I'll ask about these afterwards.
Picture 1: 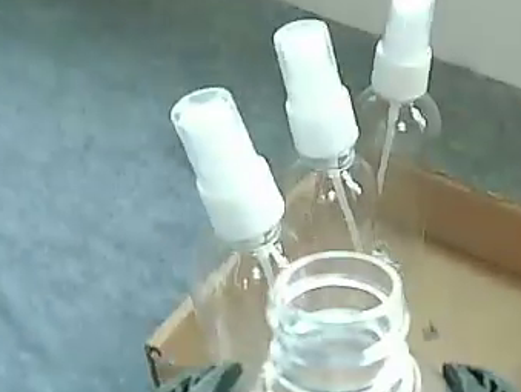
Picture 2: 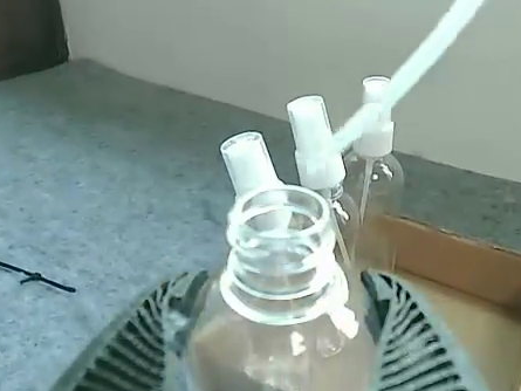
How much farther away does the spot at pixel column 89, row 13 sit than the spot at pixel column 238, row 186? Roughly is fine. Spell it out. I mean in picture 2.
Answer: forty-eight centimetres
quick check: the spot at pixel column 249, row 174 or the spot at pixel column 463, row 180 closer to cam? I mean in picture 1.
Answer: the spot at pixel column 249, row 174
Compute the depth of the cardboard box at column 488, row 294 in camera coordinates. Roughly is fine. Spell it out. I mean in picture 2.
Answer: thirty-three centimetres
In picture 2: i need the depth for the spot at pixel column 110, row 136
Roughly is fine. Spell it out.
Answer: fifty-five centimetres
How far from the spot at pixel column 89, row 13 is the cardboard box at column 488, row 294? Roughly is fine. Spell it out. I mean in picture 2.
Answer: sixty centimetres
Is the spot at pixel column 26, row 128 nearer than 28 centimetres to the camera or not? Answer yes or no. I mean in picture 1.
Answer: no
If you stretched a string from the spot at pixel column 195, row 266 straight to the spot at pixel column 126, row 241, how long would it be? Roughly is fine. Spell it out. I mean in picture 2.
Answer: six centimetres
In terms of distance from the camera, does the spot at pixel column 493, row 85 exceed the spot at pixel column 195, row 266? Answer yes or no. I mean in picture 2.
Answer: yes
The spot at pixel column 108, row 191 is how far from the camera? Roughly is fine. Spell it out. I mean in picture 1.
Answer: thirty-nine centimetres
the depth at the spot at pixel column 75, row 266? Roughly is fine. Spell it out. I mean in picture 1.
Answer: thirty-five centimetres
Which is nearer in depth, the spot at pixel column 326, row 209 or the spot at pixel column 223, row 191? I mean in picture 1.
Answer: the spot at pixel column 223, row 191
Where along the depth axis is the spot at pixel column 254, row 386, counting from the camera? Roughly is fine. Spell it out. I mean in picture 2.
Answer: ten centimetres
